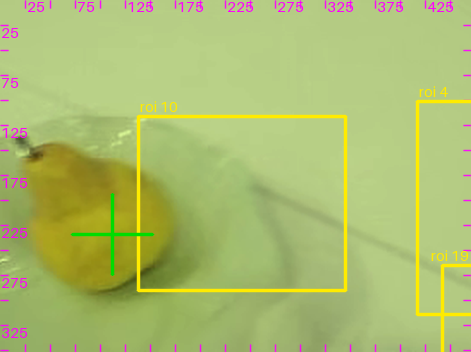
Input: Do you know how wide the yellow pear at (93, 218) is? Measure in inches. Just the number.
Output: 2.8
